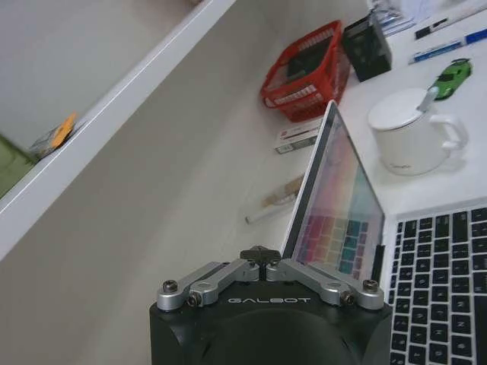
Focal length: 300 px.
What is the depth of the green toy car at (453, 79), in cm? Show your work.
Physical size ≈ 3.7 cm
Opposite edges: (443, 71), (459, 85)
Size in the image = √((459 - 443)² + (85 - 71)²) = 21 px
Distance = focal length × physical size / size in the image = 300 × 3.7 / 21 = 52.9 cm
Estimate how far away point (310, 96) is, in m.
0.668
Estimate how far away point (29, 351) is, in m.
0.346
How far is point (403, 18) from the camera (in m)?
0.835
